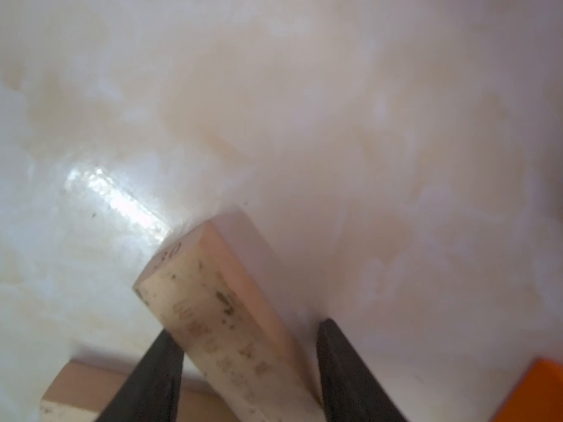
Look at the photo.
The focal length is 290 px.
Query: To push the plain engraved wooden block near <196, 287> away from the orange block near <561, 398>, should I put my hand on the left or right side of the plain engraved wooden block near <196, 287>, as seen from the camera?
Result: right
Query: If a laser dot intended for the orange block near <561, 398> fell on the plain engraved wooden block near <196, 287>, would the dot be off to the left or right of where it should be?
Result: left
Query: Working up from the photo's lower edge, would the orange block near <561, 398> be met later than the plain engraved wooden block near <196, 287>?
Result: no
